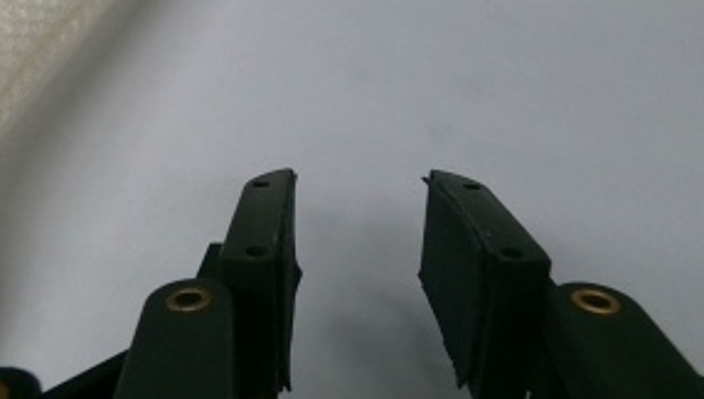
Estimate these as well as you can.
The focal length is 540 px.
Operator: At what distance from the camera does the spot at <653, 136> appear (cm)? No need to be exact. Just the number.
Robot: 15
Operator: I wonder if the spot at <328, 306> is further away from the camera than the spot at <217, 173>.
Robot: No.
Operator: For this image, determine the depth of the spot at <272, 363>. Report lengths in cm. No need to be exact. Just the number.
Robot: 8
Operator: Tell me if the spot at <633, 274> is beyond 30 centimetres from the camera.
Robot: No.
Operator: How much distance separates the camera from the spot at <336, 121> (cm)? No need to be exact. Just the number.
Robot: 16
